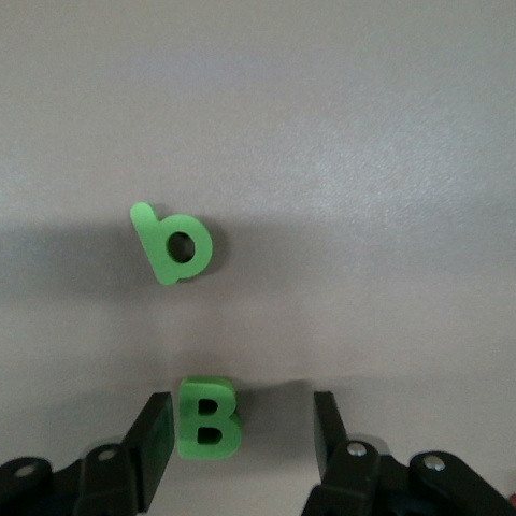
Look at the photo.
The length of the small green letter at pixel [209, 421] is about 0.032 metres.
